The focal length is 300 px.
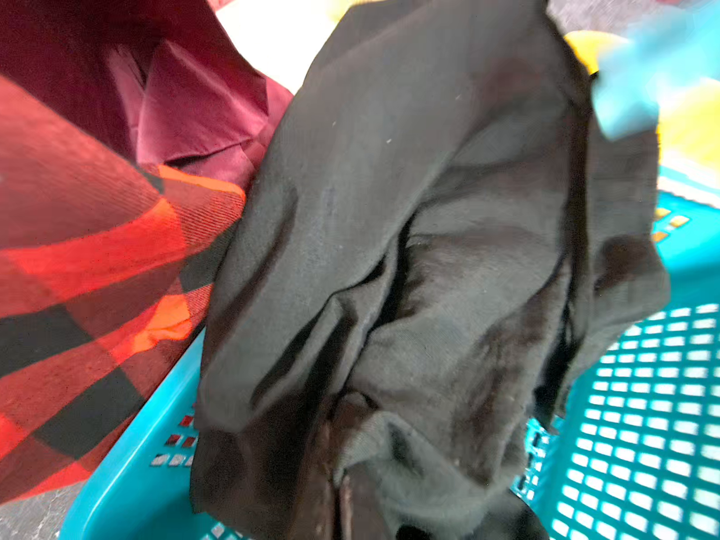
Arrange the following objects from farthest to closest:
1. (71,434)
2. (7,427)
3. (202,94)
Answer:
1. (202,94)
2. (71,434)
3. (7,427)

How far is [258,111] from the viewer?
19.5 cm

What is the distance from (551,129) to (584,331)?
4.42 inches

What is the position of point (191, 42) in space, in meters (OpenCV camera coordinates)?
(-0.097, -0.122, 0.165)

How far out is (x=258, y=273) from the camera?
0.132 meters

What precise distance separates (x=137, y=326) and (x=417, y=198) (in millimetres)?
147

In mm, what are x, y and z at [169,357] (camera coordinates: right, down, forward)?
(-105, 45, 159)

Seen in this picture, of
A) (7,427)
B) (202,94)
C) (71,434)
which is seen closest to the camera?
(7,427)

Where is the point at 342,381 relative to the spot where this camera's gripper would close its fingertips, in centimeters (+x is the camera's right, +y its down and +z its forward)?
(0.0, -0.9, 2.2)

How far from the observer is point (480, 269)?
5.57 inches

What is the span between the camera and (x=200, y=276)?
139 mm

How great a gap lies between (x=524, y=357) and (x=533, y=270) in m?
0.040

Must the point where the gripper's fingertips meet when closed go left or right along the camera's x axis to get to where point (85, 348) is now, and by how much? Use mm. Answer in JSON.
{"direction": "left", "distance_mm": 110}

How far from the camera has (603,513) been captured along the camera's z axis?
188 mm

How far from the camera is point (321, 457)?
78 mm

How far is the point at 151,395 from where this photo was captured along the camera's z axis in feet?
0.534

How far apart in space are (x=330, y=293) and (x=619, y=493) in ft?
0.664

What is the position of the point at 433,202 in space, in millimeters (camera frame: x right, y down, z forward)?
(37, -33, 161)

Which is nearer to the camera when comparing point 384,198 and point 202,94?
point 384,198

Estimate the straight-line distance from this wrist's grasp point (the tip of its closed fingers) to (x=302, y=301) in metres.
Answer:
0.054

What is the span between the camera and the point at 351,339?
0.124m

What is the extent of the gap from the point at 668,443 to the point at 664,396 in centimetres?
2.7

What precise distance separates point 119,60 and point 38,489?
0.212 meters

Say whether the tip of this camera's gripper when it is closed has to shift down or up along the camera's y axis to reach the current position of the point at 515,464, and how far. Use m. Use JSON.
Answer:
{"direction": "down", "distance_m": 0.020}

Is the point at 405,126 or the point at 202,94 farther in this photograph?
the point at 202,94

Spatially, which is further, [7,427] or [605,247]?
[605,247]

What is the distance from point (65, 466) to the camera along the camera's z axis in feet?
0.455
